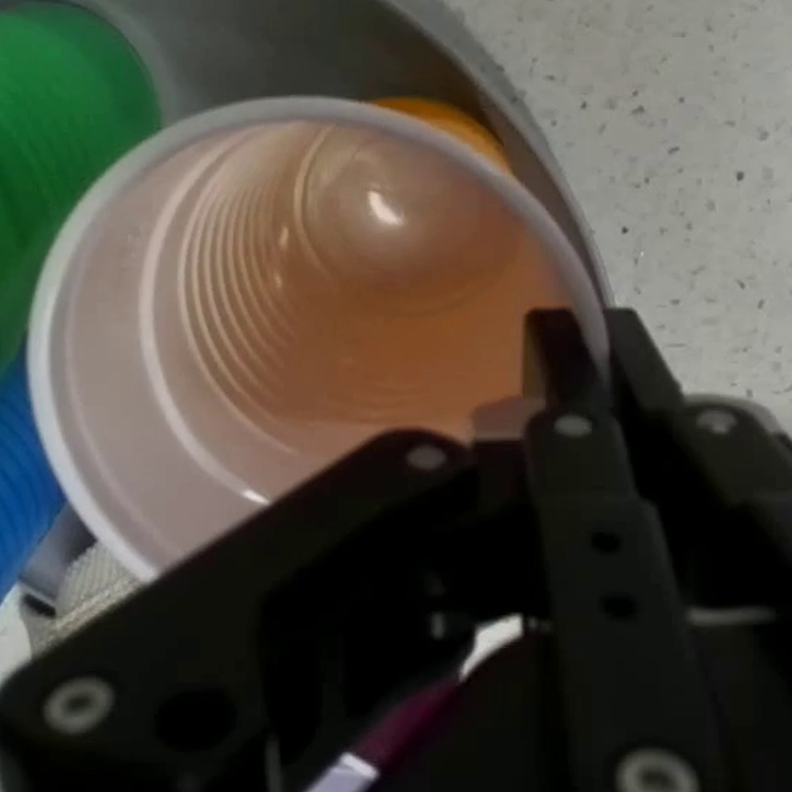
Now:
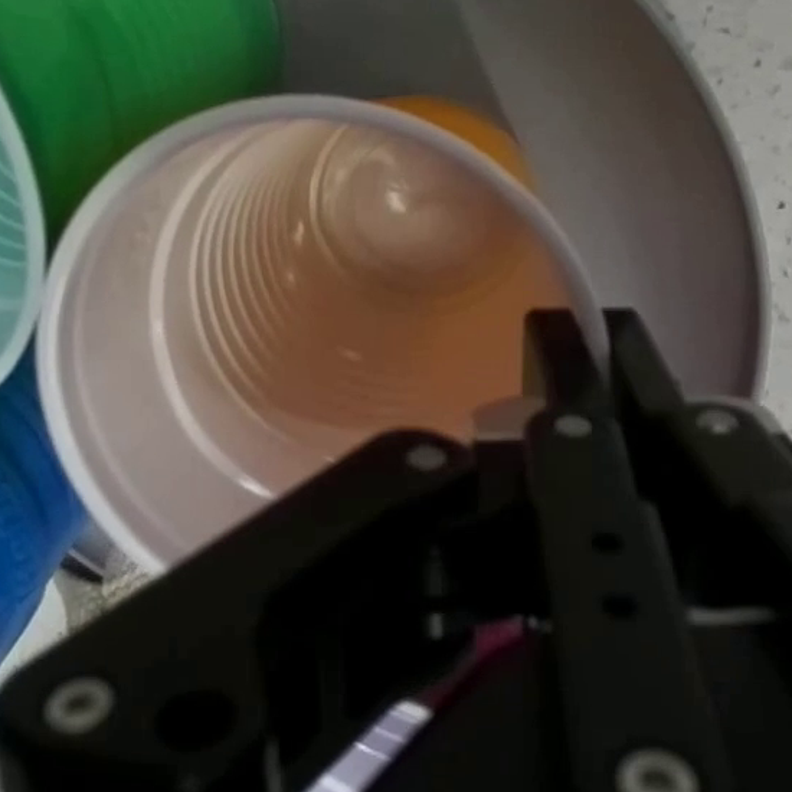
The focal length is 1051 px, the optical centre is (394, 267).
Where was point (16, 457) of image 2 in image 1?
out of view
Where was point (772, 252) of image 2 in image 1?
[623, 272]
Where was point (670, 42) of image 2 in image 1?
[492, 98]
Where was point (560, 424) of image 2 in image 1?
on the gripper
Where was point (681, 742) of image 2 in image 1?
on the gripper
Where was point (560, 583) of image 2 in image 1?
on the gripper
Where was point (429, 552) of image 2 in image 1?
on the gripper
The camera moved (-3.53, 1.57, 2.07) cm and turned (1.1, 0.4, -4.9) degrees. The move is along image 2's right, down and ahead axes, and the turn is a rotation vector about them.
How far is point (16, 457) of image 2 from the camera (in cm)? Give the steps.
Match in image 1: out of view, so can't triangulate
Estimated depth ≈ 24.1 cm
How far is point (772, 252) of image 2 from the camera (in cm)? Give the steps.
Match in image 1: (623, 272)
Lens distortion: small
With the camera's turn undone = (623, 272) rotated by (-1.1, -0.4, 4.9) degrees = (613, 311)
Disparity in x = 613 − 772 = -159 px
Pixels from centre = 613 − 394 = 219 px
Depth = (focal length × move right − pixels from centre × move ahead) ÷ disparity = (1051 × (-3.53) − 219 × 2.07) ÷ (-159) = (-3710.03 − 453.33) ÷ (-159) = -4163.36 ÷ (-159) = 26.2 cm
